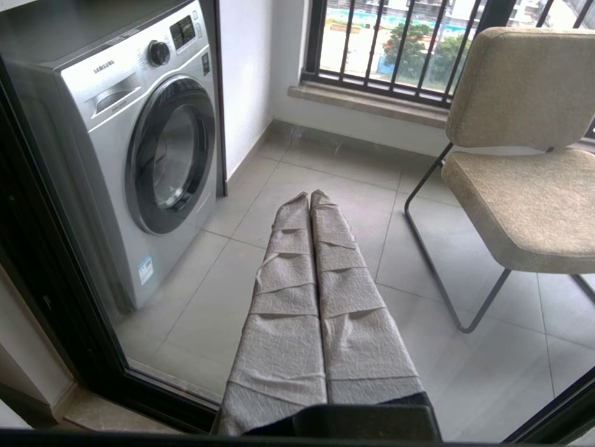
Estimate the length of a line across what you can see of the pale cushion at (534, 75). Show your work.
Physical size ≈ 40.5 cm
Edges: (533, 146), (535, 28)
Size in the image = √((535 − 533)² + (146 − 28)²) = 118 px
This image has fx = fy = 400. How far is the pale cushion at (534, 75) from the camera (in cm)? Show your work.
Distance = focal length × physical size / size in the image = 400 × 40.5 / 118 = 137.3 cm
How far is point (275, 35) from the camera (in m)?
1.814
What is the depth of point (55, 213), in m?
0.705
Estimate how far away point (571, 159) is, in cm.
140.7
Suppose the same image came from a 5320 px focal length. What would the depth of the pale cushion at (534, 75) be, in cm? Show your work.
Distance = focal length × physical size / size in the image = 5320 × 40.5 / 118 = 1825.9 cm
